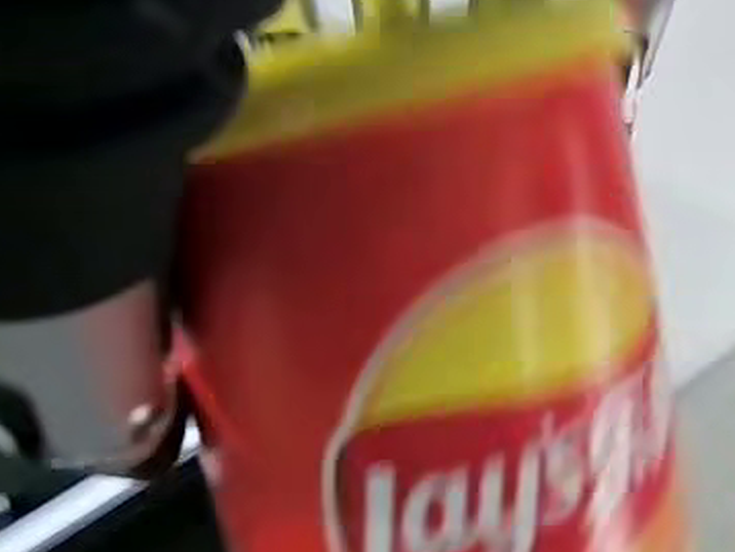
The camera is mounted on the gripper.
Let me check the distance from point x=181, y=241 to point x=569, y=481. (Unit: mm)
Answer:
Approximately 58 millimeters.
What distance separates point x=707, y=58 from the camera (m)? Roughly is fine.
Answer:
It's roughly 0.59 meters from the lens.
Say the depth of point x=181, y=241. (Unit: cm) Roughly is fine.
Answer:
The depth is 8 centimeters.
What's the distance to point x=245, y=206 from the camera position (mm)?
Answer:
Looks like 80 millimeters.
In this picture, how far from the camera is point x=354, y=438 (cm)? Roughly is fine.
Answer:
8 centimeters, roughly.
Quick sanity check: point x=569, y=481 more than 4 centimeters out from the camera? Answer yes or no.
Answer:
yes
